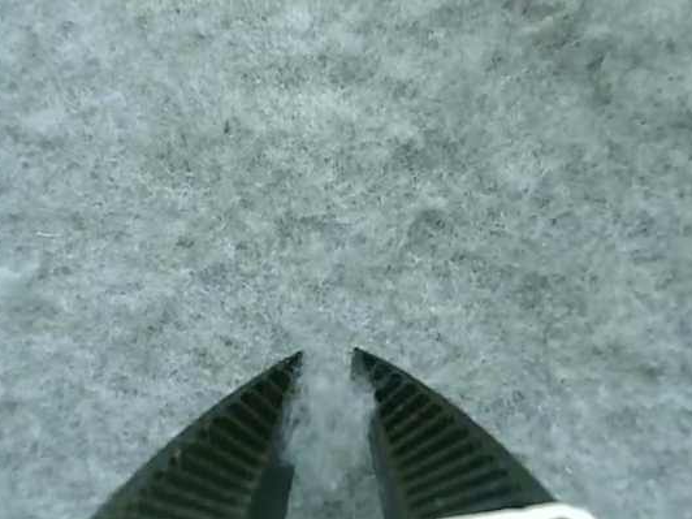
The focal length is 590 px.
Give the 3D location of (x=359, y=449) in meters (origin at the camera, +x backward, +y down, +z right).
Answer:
(-0.131, 0.043, 0.003)

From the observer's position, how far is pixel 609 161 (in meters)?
0.137

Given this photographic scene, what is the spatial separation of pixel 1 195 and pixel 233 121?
0.188 feet

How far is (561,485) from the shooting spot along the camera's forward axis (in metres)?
0.129

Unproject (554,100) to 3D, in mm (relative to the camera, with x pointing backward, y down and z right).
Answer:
(-139, -37, 49)

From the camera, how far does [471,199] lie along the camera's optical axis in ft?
0.449

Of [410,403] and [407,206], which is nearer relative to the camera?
[410,403]

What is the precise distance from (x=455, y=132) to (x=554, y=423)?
0.230ft

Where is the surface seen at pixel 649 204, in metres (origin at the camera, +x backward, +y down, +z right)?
(-0.136, -0.012, 0.070)

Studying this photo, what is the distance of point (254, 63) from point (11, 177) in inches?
2.51

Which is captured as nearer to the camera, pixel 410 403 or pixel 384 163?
pixel 410 403

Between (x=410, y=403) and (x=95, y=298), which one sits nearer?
(x=410, y=403)

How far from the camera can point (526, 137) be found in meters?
0.138

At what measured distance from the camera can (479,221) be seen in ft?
0.447

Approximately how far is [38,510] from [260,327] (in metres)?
0.065

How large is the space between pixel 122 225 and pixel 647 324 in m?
0.123

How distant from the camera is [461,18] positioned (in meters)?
0.142

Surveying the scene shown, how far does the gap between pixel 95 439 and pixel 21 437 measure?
0.017m

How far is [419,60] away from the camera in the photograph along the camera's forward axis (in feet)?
0.463

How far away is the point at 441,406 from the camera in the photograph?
106 mm

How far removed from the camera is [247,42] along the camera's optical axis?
143 millimetres
